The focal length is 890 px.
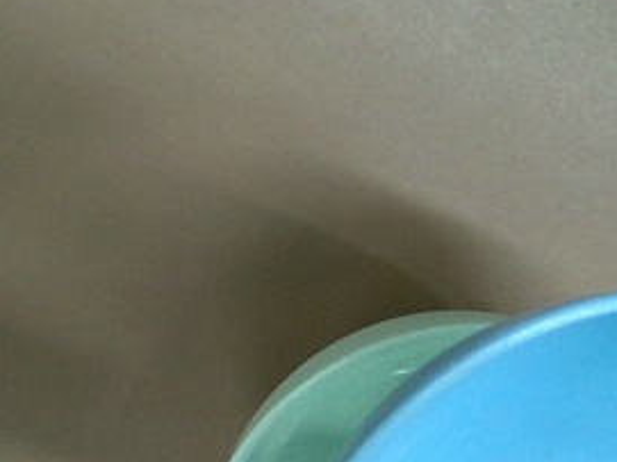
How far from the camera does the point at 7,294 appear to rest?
250 millimetres

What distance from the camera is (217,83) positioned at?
0.242m

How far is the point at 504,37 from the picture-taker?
0.806 ft

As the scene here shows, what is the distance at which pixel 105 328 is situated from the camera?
0.256 m

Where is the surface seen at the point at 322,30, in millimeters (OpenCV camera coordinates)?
(4, -52, 241)

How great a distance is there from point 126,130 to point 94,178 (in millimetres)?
16

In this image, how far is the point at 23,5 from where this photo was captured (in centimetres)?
23.2

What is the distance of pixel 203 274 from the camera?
0.254 metres

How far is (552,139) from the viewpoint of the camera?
25.4 centimetres

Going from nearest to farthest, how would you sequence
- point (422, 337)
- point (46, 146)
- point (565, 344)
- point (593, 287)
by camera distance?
point (565, 344) → point (422, 337) → point (46, 146) → point (593, 287)

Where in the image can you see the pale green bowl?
[319, 456]

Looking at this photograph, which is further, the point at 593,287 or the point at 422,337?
the point at 593,287

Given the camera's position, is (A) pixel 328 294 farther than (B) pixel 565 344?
Yes

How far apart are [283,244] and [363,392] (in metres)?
0.061

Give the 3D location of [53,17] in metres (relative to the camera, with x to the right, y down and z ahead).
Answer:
(-0.065, -0.054, 0.233)

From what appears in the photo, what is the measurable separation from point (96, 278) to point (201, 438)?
2.32 inches

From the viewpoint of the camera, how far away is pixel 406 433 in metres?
0.169

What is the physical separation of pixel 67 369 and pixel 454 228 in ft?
0.395
